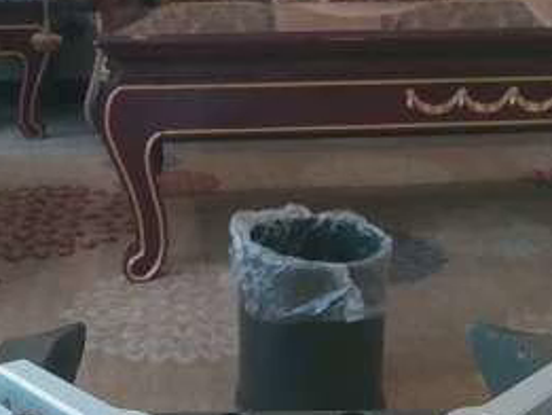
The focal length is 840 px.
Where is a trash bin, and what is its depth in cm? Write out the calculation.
Position in the image: (309, 269)
Endpoints: (240, 308), (381, 308)
Apparent size = 381 - 240 = 141 px
Physical size: about 19.9 cm
Depth = focal length * physical size / apparent size = 840 * 19.9 / 141 = 118.6 cm
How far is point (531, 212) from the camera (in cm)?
215.6
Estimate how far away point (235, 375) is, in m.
1.359
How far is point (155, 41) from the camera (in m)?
1.596
